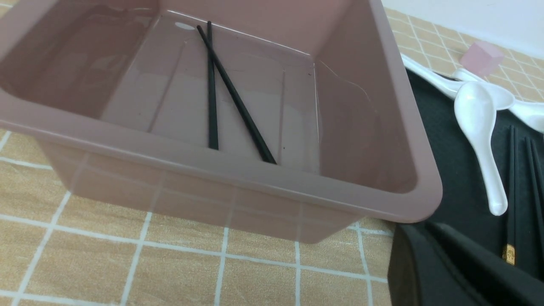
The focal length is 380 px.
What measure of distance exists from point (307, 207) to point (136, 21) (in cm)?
23.9

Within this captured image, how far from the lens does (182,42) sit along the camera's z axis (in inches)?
14.74

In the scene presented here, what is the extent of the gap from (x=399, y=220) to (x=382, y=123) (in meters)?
0.087

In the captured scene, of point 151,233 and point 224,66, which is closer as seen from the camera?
point 151,233

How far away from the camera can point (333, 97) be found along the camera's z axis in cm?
34.2

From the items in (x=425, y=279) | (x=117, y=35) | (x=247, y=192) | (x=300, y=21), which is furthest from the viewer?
(x=300, y=21)

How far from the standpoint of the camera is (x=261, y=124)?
33.5cm

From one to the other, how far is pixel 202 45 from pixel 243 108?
95 mm

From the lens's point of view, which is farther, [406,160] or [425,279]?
[406,160]

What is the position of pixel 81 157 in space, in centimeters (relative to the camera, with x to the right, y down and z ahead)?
(-9.3, 0.0, 18.7)

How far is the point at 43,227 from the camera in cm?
22.0

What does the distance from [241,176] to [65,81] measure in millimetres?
138

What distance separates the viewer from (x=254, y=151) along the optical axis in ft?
1.020

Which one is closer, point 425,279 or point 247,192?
point 425,279

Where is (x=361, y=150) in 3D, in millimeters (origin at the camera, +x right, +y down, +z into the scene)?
(60, -5, 262)

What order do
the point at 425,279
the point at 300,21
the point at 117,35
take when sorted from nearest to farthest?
the point at 425,279
the point at 117,35
the point at 300,21

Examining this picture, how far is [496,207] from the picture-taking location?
33.5cm

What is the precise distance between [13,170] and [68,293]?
88 millimetres

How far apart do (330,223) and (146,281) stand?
109mm

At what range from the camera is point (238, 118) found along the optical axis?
331 mm

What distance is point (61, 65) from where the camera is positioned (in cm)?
22.1

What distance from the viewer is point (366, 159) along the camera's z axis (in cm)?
25.1

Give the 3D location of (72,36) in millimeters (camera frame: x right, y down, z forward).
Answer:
(-119, -72, 229)
